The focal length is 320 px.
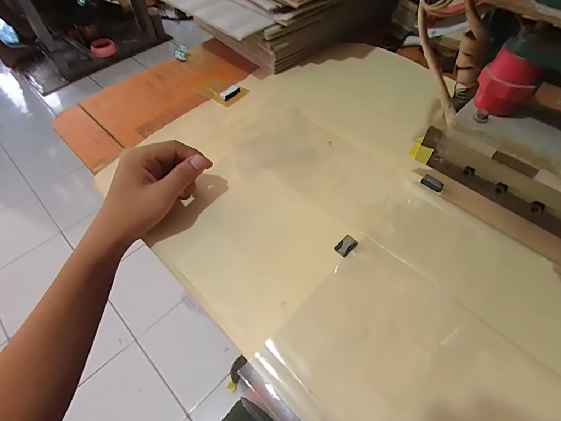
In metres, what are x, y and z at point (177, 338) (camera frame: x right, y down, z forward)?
(-0.374, 0.464, 1.149)

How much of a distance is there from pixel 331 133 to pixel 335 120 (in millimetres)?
28

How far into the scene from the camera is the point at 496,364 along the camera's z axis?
10.09 inches

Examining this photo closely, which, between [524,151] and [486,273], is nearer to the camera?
[524,151]

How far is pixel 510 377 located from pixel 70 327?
394 mm

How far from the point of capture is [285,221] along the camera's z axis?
349mm

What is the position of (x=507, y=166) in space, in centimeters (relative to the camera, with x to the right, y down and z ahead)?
(18.0, -3.5, 25.1)

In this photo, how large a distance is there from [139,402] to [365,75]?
116.8cm

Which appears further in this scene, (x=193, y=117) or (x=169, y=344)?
(x=169, y=344)

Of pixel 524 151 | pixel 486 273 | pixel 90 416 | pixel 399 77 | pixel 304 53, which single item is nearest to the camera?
pixel 524 151

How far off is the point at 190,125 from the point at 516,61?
1.200 ft

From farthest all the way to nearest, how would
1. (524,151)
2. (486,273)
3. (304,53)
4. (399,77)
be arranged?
(304,53) → (399,77) → (486,273) → (524,151)

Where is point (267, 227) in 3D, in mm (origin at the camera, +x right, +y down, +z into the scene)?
(-14, 18, 346)

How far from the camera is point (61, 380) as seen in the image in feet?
1.033

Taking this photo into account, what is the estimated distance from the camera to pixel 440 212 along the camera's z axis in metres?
0.353

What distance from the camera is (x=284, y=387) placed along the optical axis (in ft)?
0.836

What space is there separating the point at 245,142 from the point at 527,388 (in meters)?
0.373

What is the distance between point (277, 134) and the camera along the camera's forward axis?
427mm

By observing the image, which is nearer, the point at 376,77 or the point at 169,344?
the point at 376,77

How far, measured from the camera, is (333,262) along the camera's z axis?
31.5 cm

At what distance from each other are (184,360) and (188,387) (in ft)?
0.284

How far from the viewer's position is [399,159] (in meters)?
0.395

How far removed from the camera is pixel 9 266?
1406 mm
